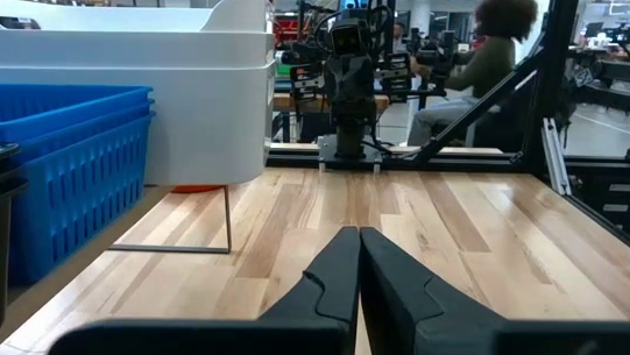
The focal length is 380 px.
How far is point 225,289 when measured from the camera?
40.5 cm

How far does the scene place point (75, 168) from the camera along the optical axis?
0.18 meters

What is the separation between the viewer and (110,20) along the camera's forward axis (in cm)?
32.4

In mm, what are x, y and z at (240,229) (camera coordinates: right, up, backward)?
(-103, -73, -528)

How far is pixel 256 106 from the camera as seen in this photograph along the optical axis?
282 millimetres

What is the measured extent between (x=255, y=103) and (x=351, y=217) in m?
0.32

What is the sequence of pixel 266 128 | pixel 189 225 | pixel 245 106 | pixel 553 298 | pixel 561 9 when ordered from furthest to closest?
pixel 561 9 > pixel 189 225 > pixel 553 298 > pixel 266 128 > pixel 245 106

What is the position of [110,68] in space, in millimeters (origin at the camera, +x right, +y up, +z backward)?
(-131, 70, -246)

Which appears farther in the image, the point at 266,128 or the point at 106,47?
the point at 266,128

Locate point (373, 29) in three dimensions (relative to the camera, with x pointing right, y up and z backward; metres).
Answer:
(0.096, 0.242, -0.613)

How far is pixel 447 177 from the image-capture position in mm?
722

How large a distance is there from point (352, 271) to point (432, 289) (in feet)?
0.05

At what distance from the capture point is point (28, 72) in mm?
245

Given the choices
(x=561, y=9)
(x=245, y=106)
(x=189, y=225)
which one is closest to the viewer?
(x=245, y=106)

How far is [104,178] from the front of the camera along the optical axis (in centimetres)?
20.6

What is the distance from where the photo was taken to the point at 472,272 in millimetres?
427

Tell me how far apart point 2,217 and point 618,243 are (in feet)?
2.06

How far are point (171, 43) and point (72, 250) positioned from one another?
136 mm

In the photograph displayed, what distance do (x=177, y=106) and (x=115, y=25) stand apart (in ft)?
0.41

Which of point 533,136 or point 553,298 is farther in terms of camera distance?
point 533,136

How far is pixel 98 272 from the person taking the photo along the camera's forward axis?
429mm

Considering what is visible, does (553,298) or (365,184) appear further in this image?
(365,184)

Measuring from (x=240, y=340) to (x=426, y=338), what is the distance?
32mm
